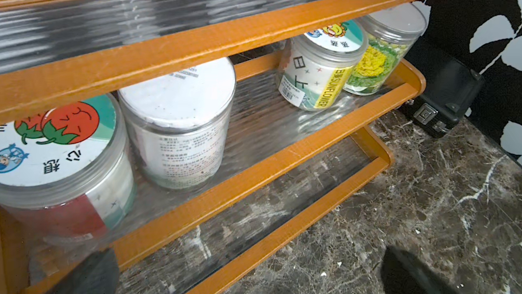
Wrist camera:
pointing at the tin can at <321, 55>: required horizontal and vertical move 0.072 m right, 0.004 m up.
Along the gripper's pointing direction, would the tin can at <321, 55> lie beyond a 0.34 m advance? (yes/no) No.
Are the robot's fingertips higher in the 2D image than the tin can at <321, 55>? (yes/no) No.
